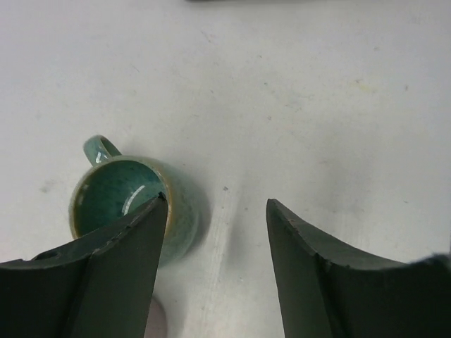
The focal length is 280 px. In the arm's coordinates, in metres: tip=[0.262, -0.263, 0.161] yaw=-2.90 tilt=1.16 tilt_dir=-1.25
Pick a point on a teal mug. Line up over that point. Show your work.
Teal mug: pixel (120, 182)
Where the gripper would land: (244, 226)
Offset right in the picture ≈ -0.116 m
Offset up in the picture ≈ 0.038 m
Picture right, in the arm's axes = (cos(yaw), sin(yaw)) = (cos(-2.90), sin(-2.90)) = (-0.971, -0.239)
Picture up, in the arm's axes = (-sin(yaw), cos(yaw)) = (0.239, -0.971)
Move = offset right × picture right + offset up × picture up = -0.116 × (-0.971, -0.239) + 0.038 × (0.239, -0.971) = (0.122, -0.009) m
Goal = tip + move = (0.262, -0.263) + (0.122, -0.009) = (0.384, -0.272) m
Distance to move = √(0.122² + (-0.009)²) = 0.122 m
Lined up before moving (within 0.02 m)? 0.122 ≥ 0.02, so no
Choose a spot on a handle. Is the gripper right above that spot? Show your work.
Handle: pixel (99, 149)
Where the gripper would land: (244, 226)
Offset right in the picture ≈ -0.128 m
Offset up in the picture ≈ 0.065 m
Picture right, in the arm's axes = (cos(yaw), sin(yaw)) = (cos(-2.90), sin(-2.90)) = (-0.971, -0.239)
Picture up, in the arm's axes = (-sin(yaw), cos(yaw)) = (0.239, -0.971)
Move = offset right × picture right + offset up × picture up = -0.128 × (-0.971, -0.239) + 0.065 × (0.239, -0.971) = (0.140, -0.033) m
Goal = tip + move = (0.262, -0.263) + (0.140, -0.033) = (0.402, -0.296) m
Distance to move = √(0.140² + (-0.033)²) = 0.144 m
Lined up (within 0.02 m)? 0.144 ≥ 0.02, so no
